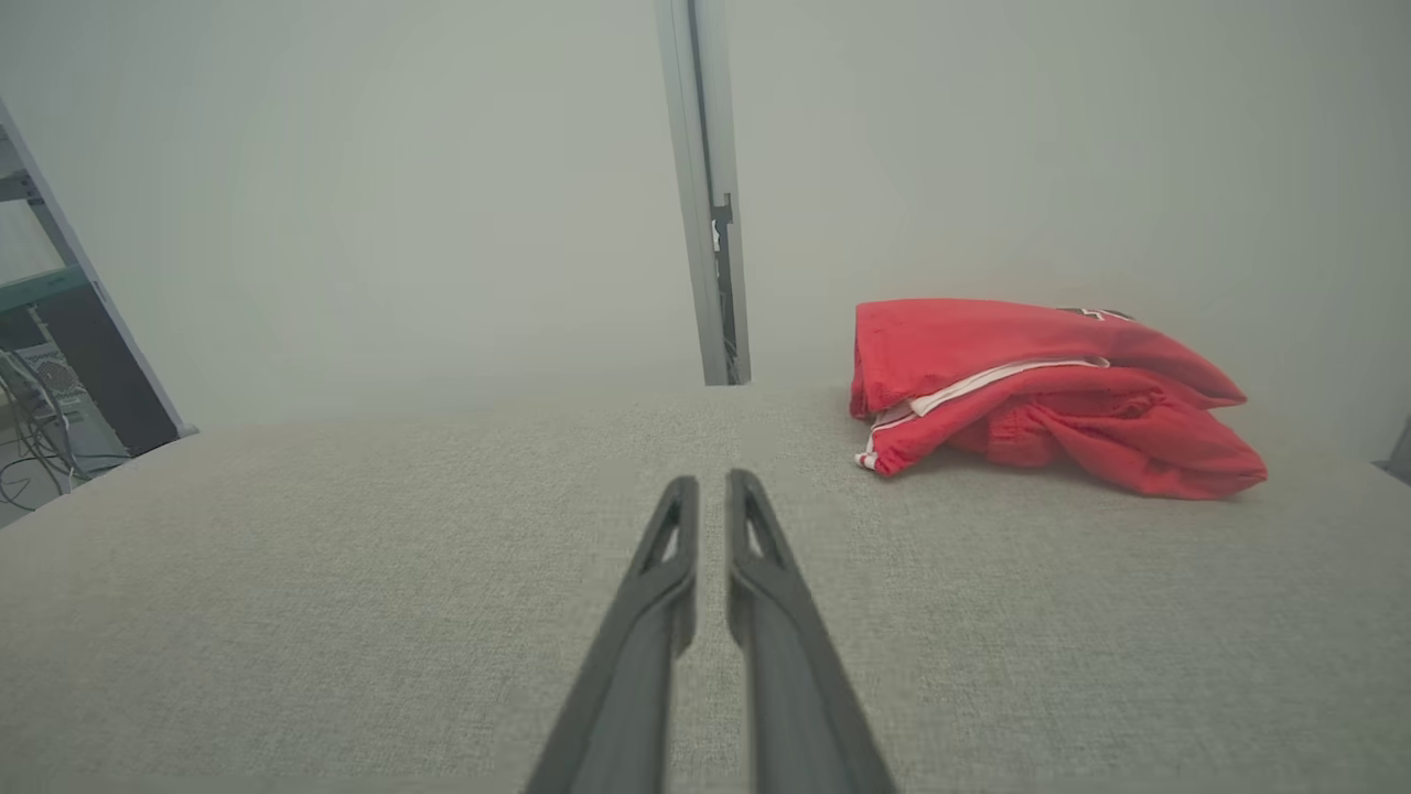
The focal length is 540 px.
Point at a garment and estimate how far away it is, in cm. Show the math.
Location: (1026, 386)
Edges: (1056, 462), (1067, 309)
Size in the image = √((1067 - 1056)² + (462 - 309)²) = 153 px
Physical size ≈ 9.1 cm
Distance from the camera = focal length · physical size / size in the image = 540 · 9.1 / 153 = 32.1 cm
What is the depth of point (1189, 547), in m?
0.25
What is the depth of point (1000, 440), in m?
0.30
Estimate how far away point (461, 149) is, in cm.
68.7
